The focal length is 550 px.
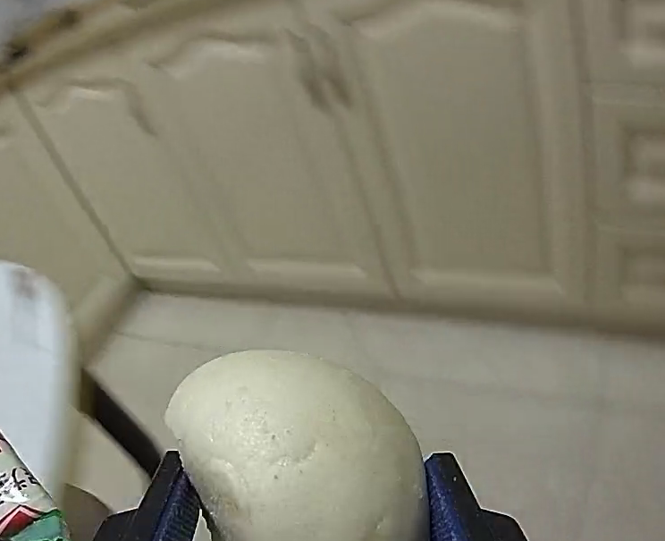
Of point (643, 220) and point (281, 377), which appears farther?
point (643, 220)

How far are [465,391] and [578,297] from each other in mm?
289

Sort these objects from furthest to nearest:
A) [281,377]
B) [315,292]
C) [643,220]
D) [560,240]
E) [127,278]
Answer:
1. [127,278]
2. [315,292]
3. [560,240]
4. [643,220]
5. [281,377]

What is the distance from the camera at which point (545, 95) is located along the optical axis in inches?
29.40

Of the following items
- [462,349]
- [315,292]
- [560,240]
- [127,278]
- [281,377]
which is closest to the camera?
[281,377]

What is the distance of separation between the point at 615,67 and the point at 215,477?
782 millimetres

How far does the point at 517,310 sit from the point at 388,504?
1050 millimetres

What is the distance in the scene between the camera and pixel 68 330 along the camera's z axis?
0.31 meters

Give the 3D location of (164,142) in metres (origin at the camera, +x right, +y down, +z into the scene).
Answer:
(-0.353, -0.277, 1.118)

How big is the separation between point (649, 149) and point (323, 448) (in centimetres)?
82.5

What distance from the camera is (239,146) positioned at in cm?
105.0

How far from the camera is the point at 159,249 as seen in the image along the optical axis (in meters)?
1.40

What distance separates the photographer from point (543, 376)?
101.6 cm

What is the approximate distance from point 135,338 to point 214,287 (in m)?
0.27

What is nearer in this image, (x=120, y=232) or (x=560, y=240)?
(x=560, y=240)

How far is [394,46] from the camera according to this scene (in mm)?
791

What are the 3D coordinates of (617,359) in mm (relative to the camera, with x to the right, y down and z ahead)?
(570, 163, 990)

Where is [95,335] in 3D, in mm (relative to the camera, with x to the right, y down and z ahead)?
(-659, 172, 1430)

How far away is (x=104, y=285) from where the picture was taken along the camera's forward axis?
1.46m

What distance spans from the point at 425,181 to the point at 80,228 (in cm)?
93.3

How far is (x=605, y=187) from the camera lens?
0.80 m

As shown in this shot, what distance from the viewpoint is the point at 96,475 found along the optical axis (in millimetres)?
1131

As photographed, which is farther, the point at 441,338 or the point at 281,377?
the point at 441,338
